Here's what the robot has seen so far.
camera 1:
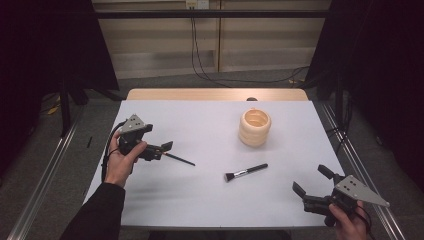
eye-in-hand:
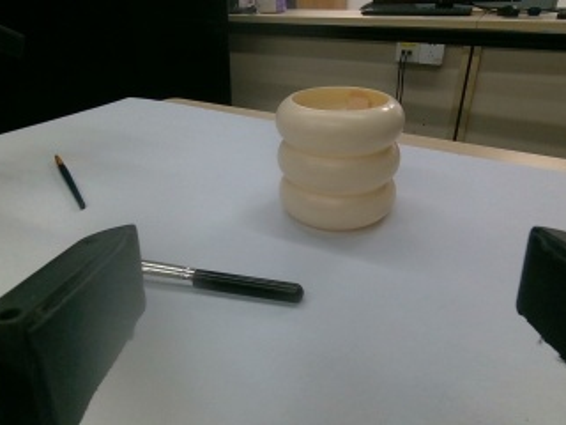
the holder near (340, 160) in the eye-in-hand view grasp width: 95 millimetres.
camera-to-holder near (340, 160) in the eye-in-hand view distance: 286 millimetres.
